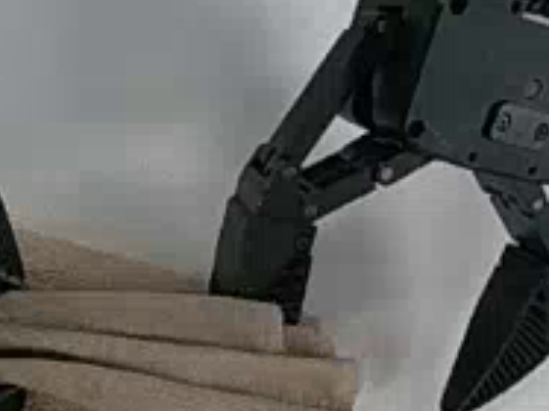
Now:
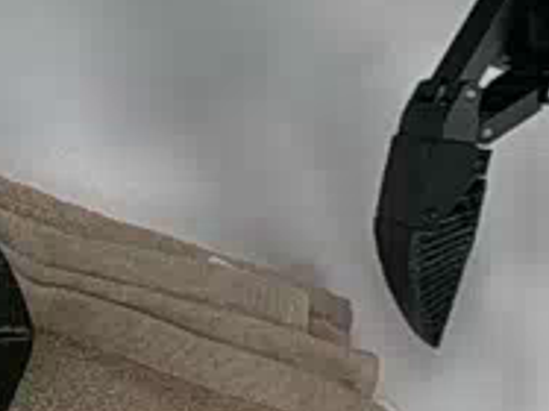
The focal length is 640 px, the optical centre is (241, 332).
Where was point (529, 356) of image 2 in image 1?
hidden
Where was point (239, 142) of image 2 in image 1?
[206, 139]
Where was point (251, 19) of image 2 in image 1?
[235, 7]
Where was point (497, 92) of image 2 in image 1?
moved
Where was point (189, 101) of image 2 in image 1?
[157, 96]
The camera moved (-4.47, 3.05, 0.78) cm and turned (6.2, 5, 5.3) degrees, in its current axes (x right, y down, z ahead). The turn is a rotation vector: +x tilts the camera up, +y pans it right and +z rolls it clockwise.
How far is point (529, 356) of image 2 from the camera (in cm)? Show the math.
Same point in image 1: hidden, so can't triangulate
Depth by eye ≈ 32.4 cm
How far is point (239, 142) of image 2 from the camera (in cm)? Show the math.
Same point in image 1: (206, 139)
Lens distortion: small
Corrected for the turn = (206, 139) rotated by (-6.2, -5, -5.3) degrees = (137, 217)
Parallax in x = 137 − 239 = -102 px
Pixels from centre = 137 − 241 = -104 px
Depth = (focal length × move right − pixels from centre × move ahead) / parallax = (640 × (-4.47) − (-104) × 0.78) / (-102) = (-2860.8 − (-81.12)) / (-102) = -2779.68 / (-102) = 27.3 cm
